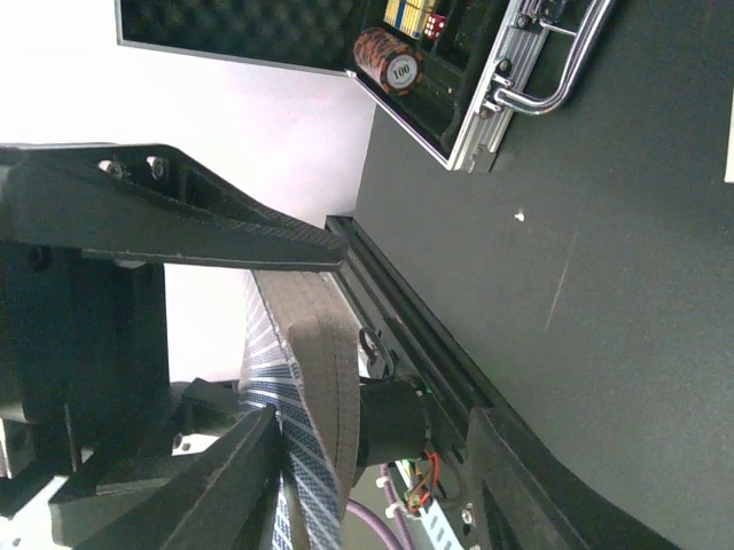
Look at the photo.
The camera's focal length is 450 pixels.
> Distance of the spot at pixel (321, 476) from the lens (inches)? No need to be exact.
3
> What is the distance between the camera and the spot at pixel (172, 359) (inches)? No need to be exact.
25
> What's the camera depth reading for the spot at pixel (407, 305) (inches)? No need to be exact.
16
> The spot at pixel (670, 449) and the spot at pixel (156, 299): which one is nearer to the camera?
spot at pixel (156, 299)
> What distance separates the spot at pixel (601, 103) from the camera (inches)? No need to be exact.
9
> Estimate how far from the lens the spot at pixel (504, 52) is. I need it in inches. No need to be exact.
10
